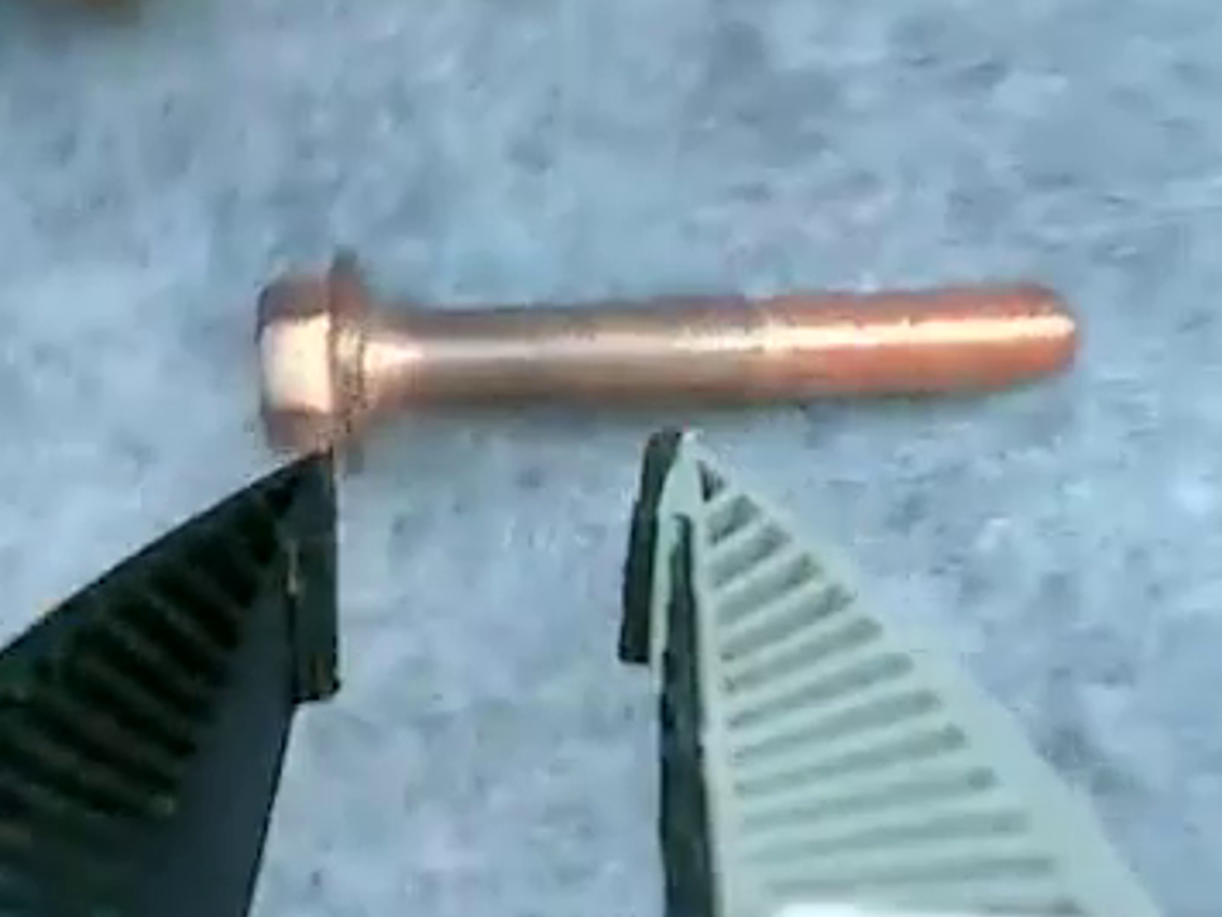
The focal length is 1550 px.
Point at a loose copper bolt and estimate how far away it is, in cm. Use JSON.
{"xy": [657, 345], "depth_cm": 13.9}
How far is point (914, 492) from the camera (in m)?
0.15
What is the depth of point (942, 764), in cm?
9.0
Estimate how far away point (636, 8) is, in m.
0.13
